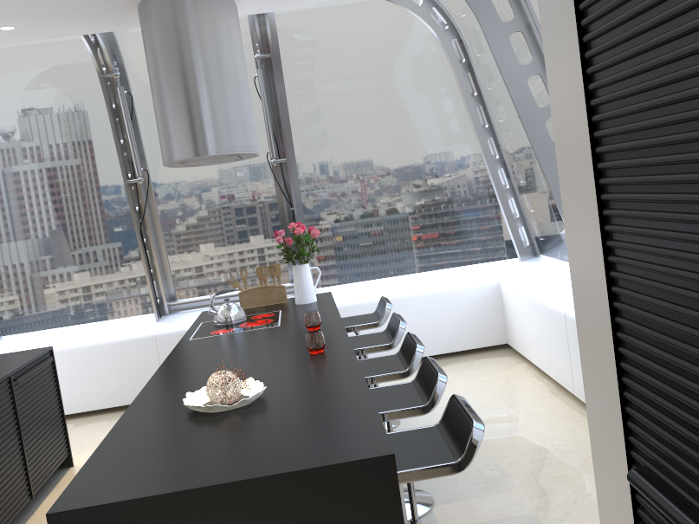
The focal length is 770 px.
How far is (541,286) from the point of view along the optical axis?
5.96 metres

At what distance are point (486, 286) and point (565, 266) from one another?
75 cm

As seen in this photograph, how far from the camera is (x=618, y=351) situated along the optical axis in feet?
5.03

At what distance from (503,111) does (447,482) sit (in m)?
3.36

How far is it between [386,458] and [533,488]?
1932mm

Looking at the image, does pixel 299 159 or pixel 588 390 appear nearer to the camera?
pixel 588 390

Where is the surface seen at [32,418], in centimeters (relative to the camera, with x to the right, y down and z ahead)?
(-195, 96, 480)

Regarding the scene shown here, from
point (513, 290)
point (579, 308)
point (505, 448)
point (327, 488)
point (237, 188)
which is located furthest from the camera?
point (237, 188)

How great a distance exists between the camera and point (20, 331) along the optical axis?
23.3 ft

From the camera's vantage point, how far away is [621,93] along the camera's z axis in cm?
133

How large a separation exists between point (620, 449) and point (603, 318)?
283mm

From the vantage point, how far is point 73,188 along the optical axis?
668 cm

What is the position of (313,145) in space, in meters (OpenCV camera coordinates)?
(-0.31, -1.02, 6.77)

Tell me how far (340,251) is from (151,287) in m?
1.73

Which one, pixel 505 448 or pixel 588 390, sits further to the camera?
pixel 505 448

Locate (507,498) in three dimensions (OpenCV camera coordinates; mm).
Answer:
(790, 1184, 3847)

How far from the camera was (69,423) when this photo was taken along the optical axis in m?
6.58

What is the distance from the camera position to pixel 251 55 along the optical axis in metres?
6.41

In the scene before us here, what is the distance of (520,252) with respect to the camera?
7133 mm

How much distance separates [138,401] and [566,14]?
8.31 feet

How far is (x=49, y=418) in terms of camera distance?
5103mm

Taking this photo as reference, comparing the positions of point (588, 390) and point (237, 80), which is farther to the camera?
point (237, 80)

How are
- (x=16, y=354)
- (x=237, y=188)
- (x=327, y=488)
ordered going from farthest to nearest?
(x=237, y=188)
(x=16, y=354)
(x=327, y=488)
